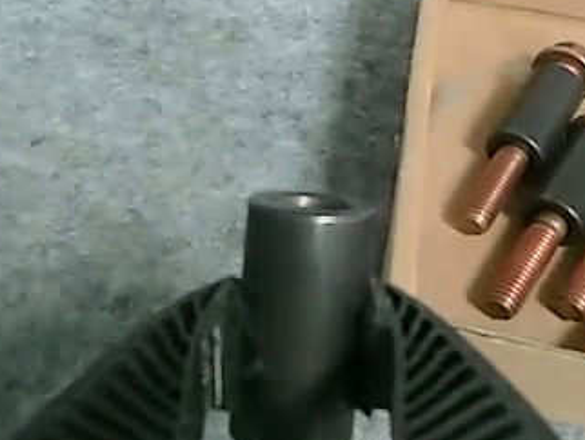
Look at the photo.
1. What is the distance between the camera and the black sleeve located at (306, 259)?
Around 11.9 centimetres.
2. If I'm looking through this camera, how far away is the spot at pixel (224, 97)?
Around 25.6 centimetres.
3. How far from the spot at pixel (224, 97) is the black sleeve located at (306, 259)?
Around 14.6 centimetres.
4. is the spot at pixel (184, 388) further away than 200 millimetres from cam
No.
